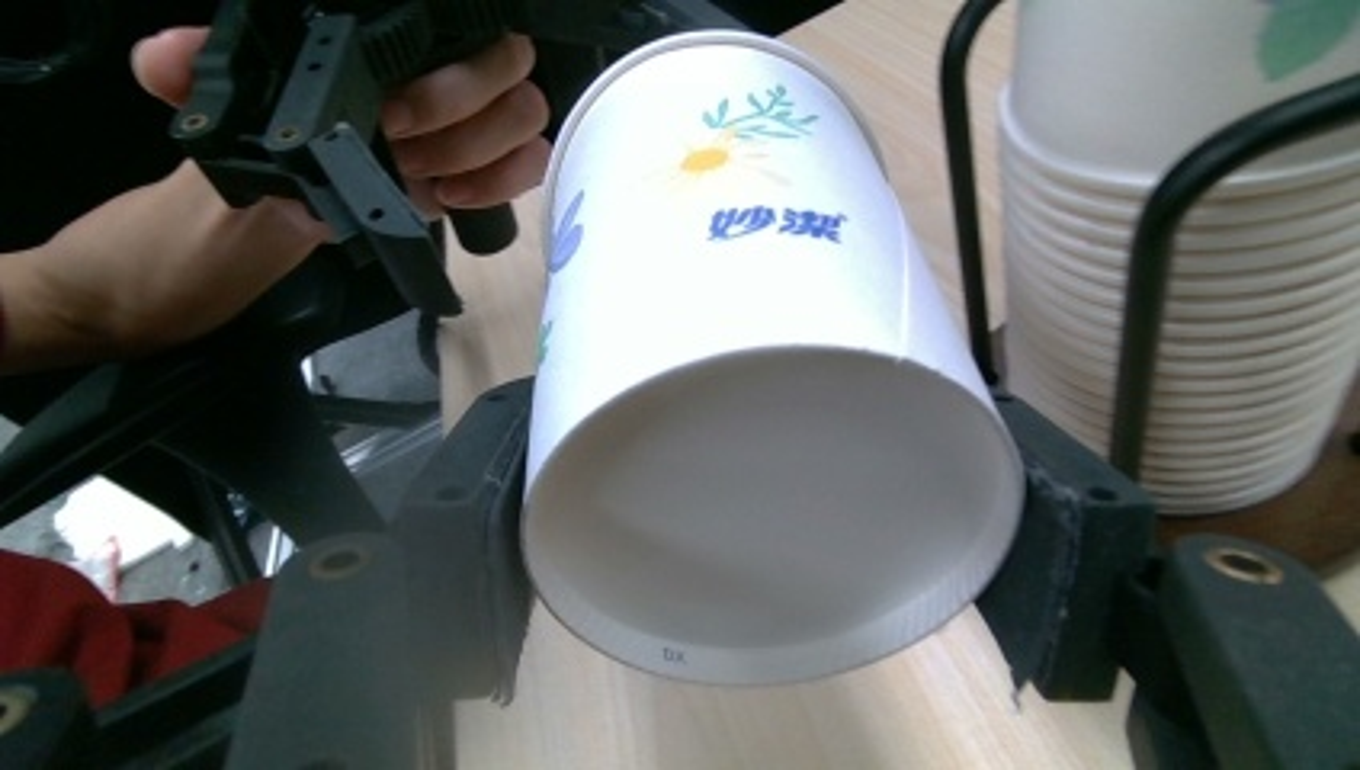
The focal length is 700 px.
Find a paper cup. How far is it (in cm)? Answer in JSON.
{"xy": [777, 489], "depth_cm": 6.3}
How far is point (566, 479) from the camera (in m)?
0.060
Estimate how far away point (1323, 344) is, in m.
0.135
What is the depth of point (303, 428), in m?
0.453
